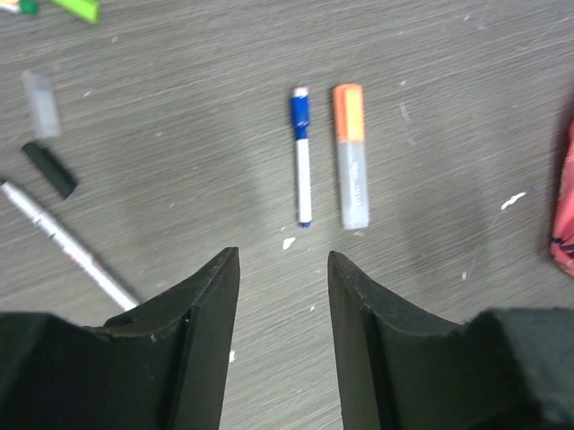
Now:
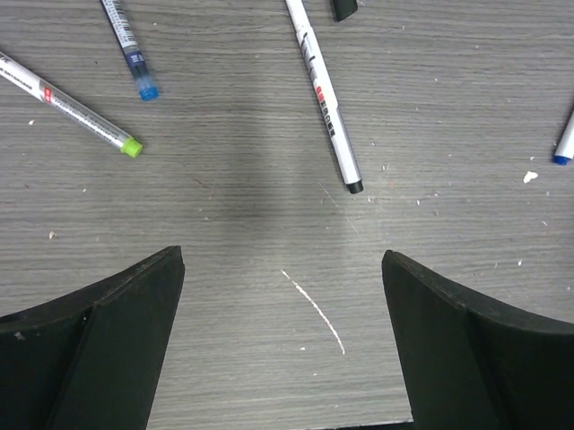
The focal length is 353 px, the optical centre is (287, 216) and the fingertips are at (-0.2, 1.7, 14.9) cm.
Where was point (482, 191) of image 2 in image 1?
[253, 268]
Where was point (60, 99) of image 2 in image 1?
out of view
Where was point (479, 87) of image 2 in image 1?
[212, 195]
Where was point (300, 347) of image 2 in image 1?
out of view
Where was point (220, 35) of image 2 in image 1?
out of view
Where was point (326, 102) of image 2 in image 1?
[80, 262]
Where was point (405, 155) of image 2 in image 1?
[173, 269]
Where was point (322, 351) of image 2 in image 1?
out of view
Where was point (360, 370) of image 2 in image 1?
out of view
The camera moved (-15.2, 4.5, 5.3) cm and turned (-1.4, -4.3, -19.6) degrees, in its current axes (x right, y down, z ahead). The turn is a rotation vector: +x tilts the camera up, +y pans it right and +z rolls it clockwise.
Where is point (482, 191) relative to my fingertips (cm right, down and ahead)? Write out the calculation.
Same point in image 1: (253, 268)
Lens distortion: small
Without the rotation = (253, 268) rotated by (1.4, 4.3, 19.6) degrees = (265, 249)
Shift in x = 265 - 482 = -217 px
Pixels from centre = 265 - 287 = -22 px
Depth = (focal length × move right - pixels from centre × move ahead) / shift = (353 × (-15.2) - (-22) × 5.3) / (-217) = (-5365.6 - (-116.6)) / (-217) = -5249 / (-217) = 24.2 cm
Right of the camera ≈ 13.6 cm
Down from the camera ≈ -1.8 cm
From the fingertips = (right, down, depth) - fingertips = (13.6, -1.8, 24.2) - (-0.2, 1.7, 14.9) = (13.8, -3.5, 9.3) cm
Between the fingers? no
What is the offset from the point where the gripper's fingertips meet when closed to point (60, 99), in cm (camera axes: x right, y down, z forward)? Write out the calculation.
Same point in image 1: out of view, so can't triangulate
Depth by eye ≈ 18.5 cm
Right of the camera ≈ -12.1 cm
Down from the camera ≈ -6.2 cm
From the fingertips = (right, down, depth) - fingertips = (-12.1, -6.2, 18.5) - (-0.2, 1.7, 14.9) = (-11.9, -7.9, 3.6) cm
Between the fingers? no
